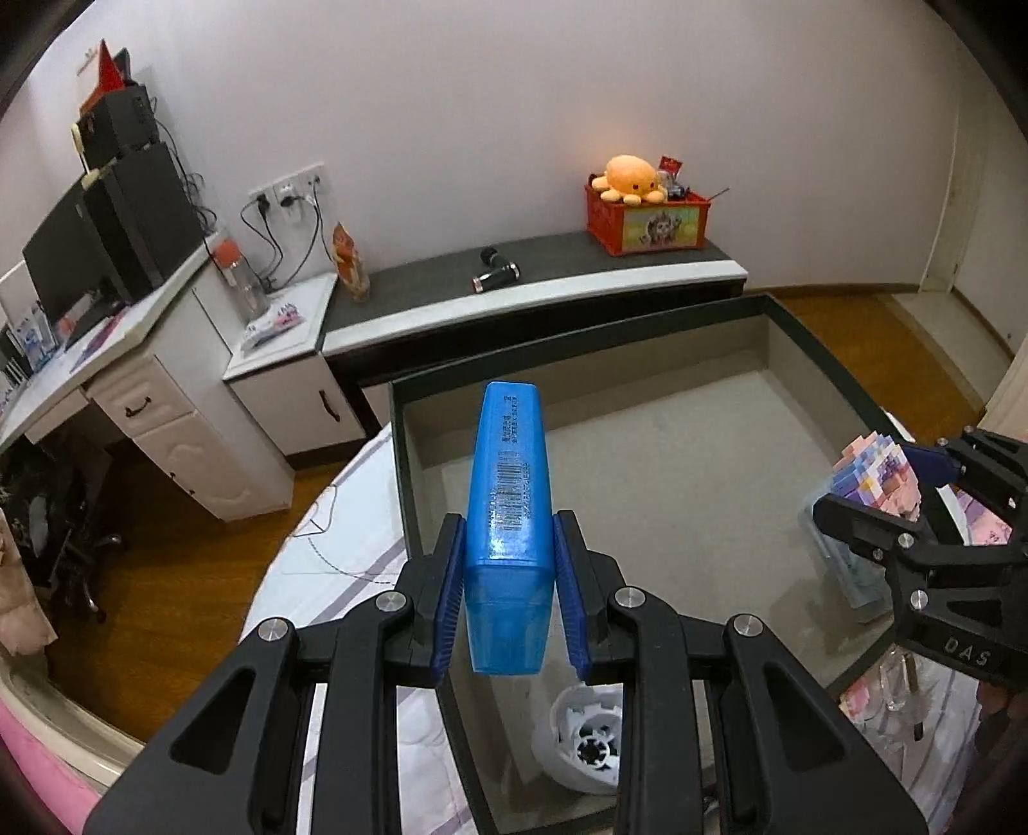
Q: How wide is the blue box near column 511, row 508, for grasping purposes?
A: around 23mm
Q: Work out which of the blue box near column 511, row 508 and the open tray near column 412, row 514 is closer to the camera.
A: the blue box
